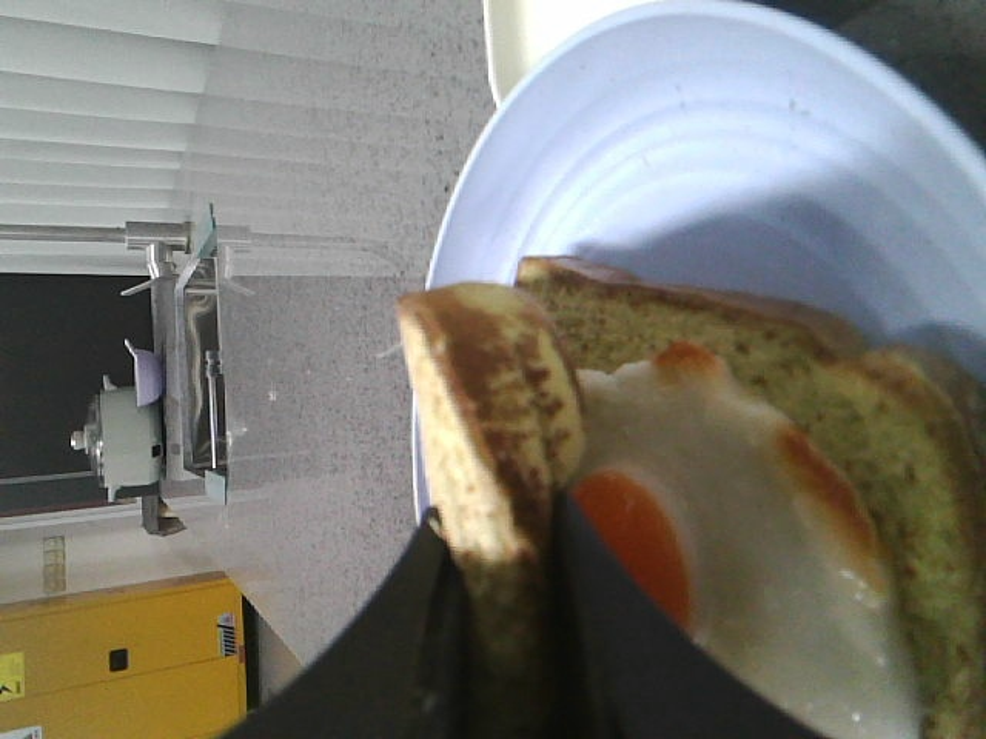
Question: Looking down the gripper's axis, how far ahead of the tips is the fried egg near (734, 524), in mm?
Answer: Still 18 millimetres.

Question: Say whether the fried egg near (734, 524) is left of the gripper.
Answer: No.

